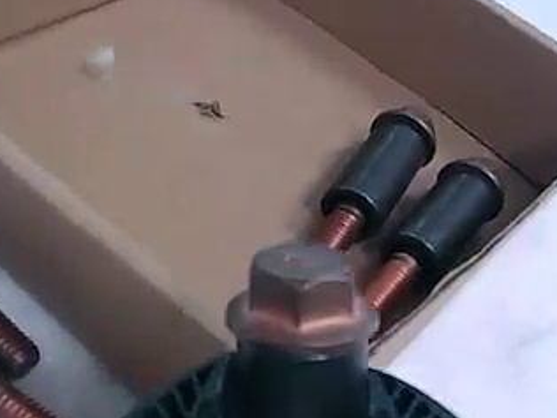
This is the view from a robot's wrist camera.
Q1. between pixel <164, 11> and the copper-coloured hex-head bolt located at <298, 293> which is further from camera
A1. pixel <164, 11>

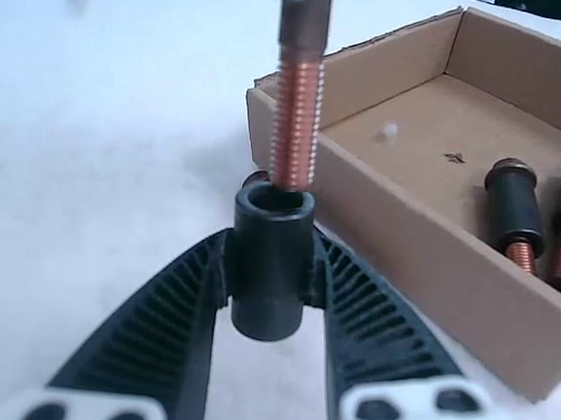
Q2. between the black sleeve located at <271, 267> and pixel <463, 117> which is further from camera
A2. pixel <463, 117>

